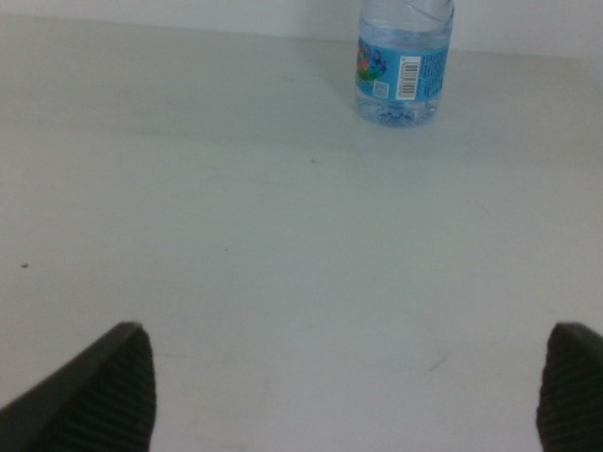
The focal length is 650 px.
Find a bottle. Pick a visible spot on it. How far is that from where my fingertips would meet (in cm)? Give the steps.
Where the fingertips would meet: at (348, 371), depth ≈ 11.9 cm
Bottle: at (406, 19), depth ≈ 44.2 cm
Forward = object depth − fingertip depth = 44.2 − 11.9 = 32.3 cm
Right of the fingertips ≈ 5.9 cm
Down from the fingertips ≈ -15.0 cm
Total distance = √(forward² + right² + down²) = √(32.3² + 5.9² + (-15.0)²) = 36.1 cm
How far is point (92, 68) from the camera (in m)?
0.541
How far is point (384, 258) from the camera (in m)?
0.353
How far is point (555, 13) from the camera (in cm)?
59.3
